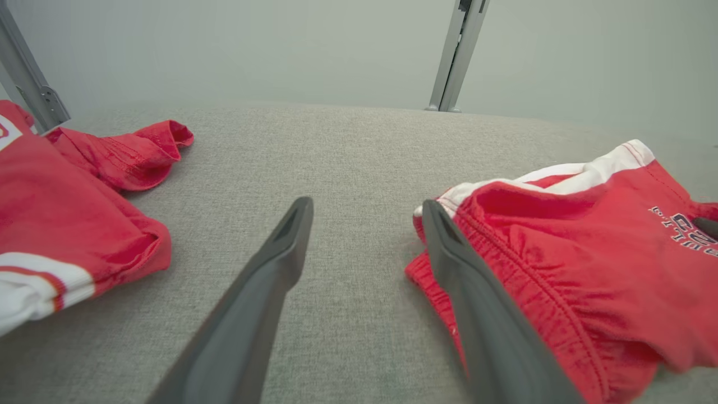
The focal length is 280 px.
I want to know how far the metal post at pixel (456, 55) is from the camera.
26.1 in
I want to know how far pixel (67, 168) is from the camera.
6.2 in
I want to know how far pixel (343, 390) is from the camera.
4.9 in
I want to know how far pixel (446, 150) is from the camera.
11.4 in
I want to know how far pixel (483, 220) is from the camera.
6.2 in
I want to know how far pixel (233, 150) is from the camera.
10.0 in
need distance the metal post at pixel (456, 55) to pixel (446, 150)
19.5 in
